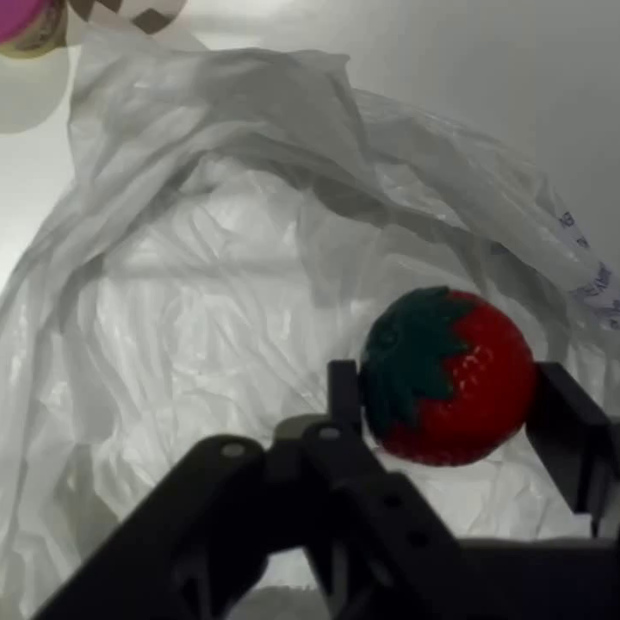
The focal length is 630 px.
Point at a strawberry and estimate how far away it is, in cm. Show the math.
Pixel: (450, 375)
Edge pixels: (427, 464), (467, 292)
Size in pixels = √((467 - 427)² + (464 - 292)²) = 177 px
Physical size ≈ 4.5 cm
Depth = focal length × physical size / size in pixels = 630 × 4.5 / 177 = 16.0 cm
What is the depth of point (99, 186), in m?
0.213
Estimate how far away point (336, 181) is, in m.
0.266
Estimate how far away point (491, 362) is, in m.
0.149
